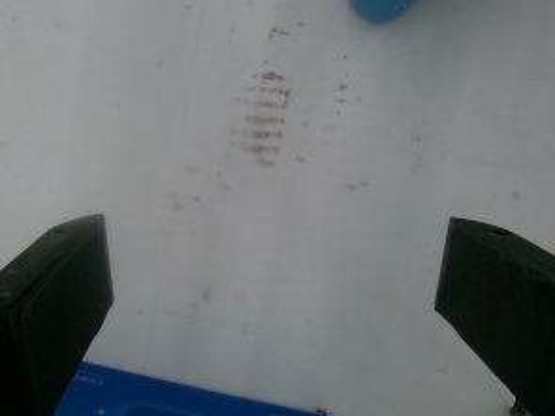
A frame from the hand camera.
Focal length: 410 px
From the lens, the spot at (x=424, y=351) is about 33.8 centimeters away.
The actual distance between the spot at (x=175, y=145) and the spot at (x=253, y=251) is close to 10.3 centimeters.
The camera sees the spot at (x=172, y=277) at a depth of 32.4 centimeters.
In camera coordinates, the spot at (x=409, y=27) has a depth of 31.2 centimeters.
